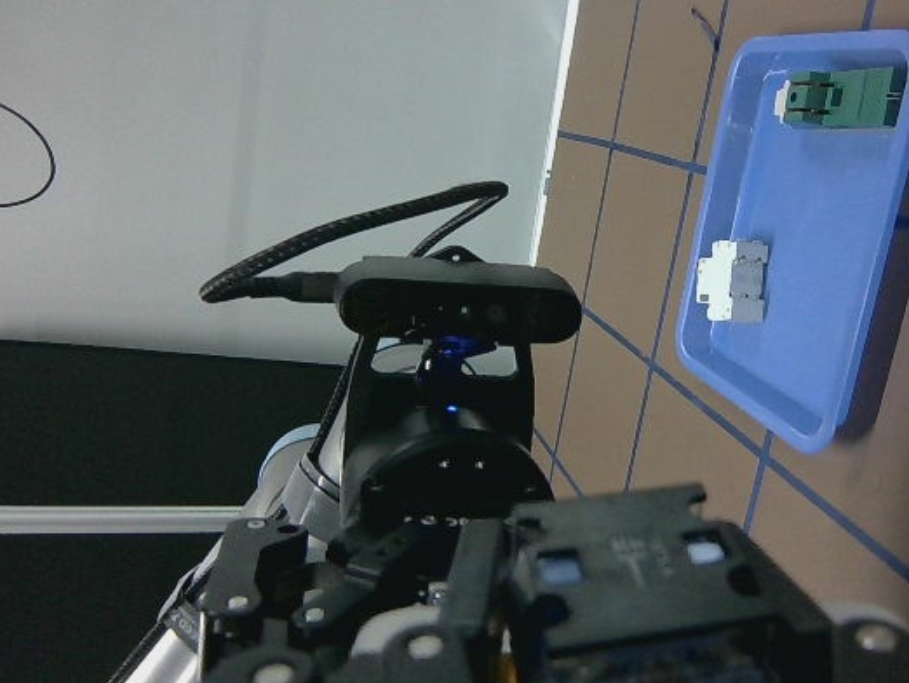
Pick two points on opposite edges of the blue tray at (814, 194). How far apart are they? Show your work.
Physical span ≈ 33.3 cm
Edge pixels: (752, 414), (839, 34)
Span in the image = sqrt((839 - 752)^2 + (414 - 34)^2) = 390 px
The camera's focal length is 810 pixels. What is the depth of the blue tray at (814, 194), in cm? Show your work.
Depth = focal length * physical span / span in the image = 810 * 33.3 / 390 = 69.2 cm
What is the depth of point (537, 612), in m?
0.114
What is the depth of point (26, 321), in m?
2.012
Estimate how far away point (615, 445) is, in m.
1.042
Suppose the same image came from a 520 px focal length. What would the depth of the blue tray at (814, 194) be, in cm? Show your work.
Depth = focal length * physical span / span in the image = 520 * 33.3 / 390 = 44.4 cm
